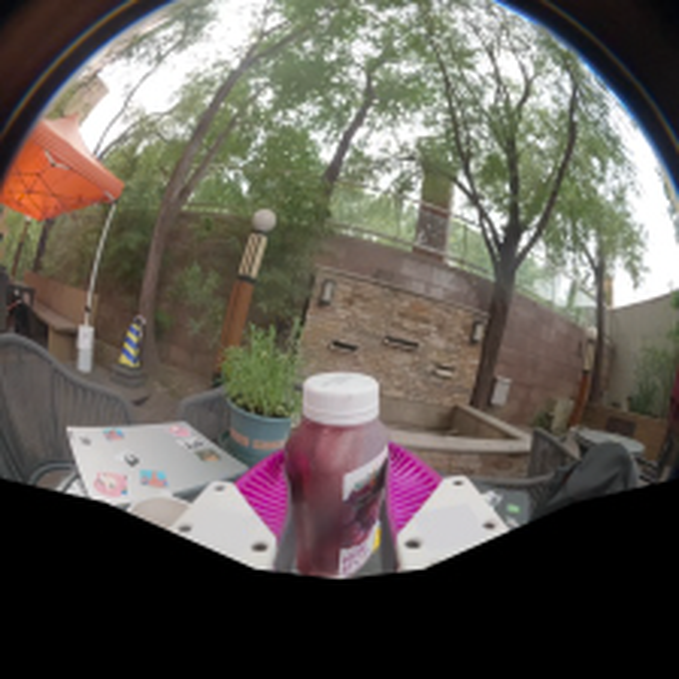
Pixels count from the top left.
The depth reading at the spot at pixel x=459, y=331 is 327 cm.
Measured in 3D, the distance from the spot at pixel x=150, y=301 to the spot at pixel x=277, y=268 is 157 cm.
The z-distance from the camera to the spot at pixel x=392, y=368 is 323 cm.
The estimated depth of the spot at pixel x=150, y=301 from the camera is 243 cm.
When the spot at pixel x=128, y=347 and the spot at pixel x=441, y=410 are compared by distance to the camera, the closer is the spot at pixel x=128, y=347.
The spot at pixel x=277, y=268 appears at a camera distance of 269 cm.
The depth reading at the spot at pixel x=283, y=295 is 273 cm.
